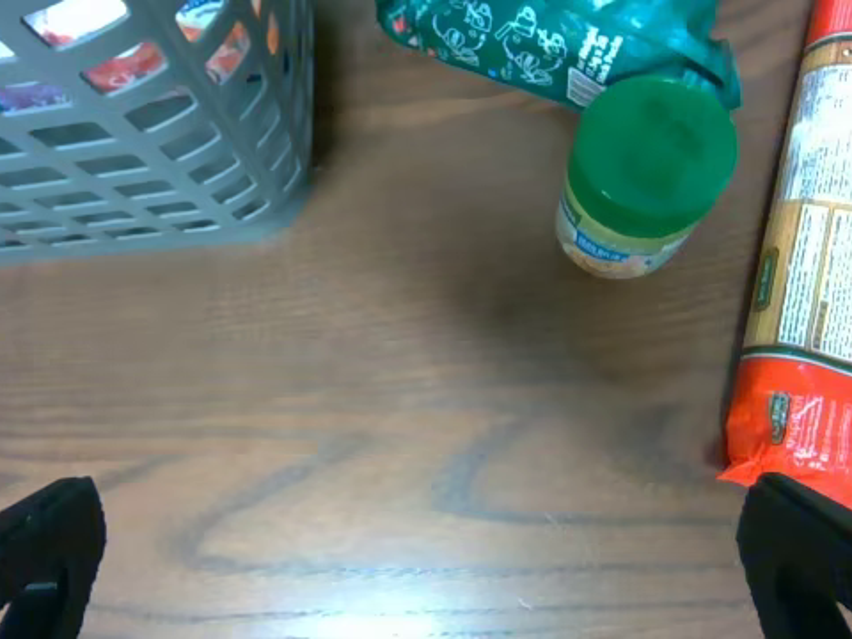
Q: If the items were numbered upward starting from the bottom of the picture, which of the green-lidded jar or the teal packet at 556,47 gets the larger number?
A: the teal packet
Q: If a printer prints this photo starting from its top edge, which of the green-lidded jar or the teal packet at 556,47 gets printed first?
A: the teal packet
